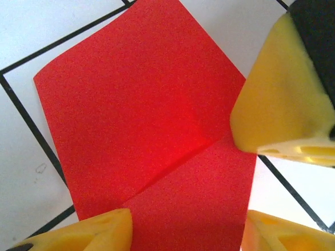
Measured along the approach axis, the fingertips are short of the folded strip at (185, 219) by 0.009 m.
